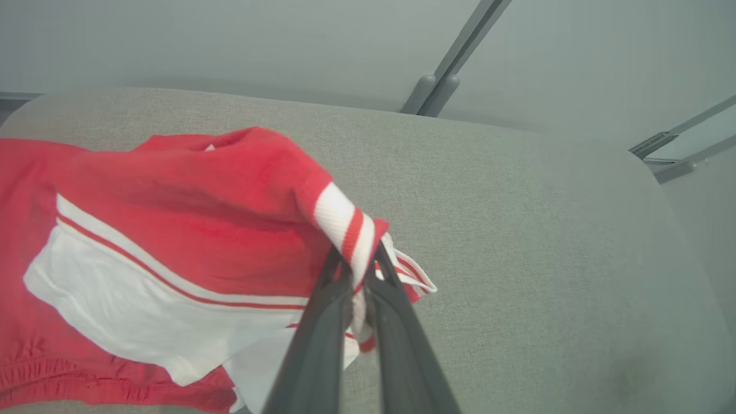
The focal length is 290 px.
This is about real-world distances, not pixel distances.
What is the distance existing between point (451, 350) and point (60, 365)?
317 millimetres

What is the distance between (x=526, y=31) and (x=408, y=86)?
264 mm

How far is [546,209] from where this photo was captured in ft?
1.349

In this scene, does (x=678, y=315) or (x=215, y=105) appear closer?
(x=215, y=105)

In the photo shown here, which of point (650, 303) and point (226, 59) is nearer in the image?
point (650, 303)

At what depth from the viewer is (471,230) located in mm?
351

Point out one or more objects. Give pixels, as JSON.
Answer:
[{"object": "crumpled red-and-white fabric garment", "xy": [180, 232]}]

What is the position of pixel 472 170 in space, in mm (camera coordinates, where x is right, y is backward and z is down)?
(143, -402, -50)

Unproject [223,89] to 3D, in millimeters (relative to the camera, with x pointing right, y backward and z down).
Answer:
(-293, -592, -239)

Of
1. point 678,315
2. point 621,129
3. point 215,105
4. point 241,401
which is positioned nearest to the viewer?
point 241,401

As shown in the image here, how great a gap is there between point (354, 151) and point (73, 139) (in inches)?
11.14

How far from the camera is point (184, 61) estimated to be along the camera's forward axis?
0.526m

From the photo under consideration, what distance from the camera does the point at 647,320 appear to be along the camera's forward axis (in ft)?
1.302

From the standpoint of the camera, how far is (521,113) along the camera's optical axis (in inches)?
33.72

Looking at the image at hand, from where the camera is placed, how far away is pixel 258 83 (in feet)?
1.972

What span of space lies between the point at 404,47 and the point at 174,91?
1.423 feet

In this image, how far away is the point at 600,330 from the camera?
14.05 inches

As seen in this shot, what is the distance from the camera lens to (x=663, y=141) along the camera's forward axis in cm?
104.5
